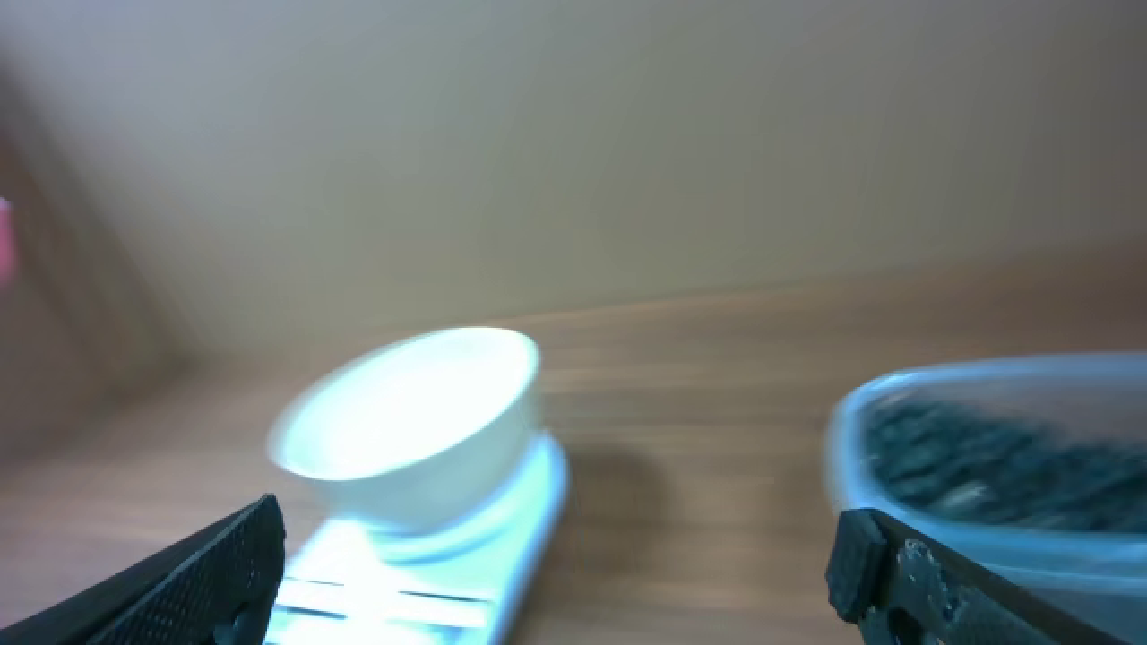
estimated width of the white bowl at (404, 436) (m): 0.13
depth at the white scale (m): 0.32
